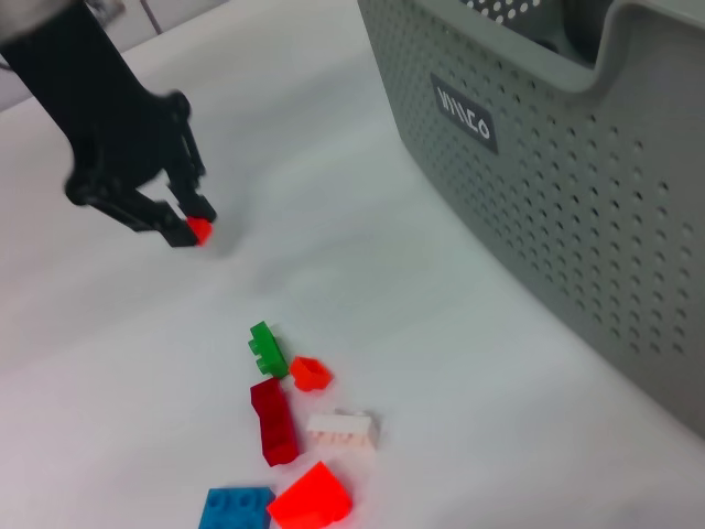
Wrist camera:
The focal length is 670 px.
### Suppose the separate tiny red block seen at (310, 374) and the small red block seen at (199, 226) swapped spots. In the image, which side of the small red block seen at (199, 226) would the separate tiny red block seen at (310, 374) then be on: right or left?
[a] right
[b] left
b

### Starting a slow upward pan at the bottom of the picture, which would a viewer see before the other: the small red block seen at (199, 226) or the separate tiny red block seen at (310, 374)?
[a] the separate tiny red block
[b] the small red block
a

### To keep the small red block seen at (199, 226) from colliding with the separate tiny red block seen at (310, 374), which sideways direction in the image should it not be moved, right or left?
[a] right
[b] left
a

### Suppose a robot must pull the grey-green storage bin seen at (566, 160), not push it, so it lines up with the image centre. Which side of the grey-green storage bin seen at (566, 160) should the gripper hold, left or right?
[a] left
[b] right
a

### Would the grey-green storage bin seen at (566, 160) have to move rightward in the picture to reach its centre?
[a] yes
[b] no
b

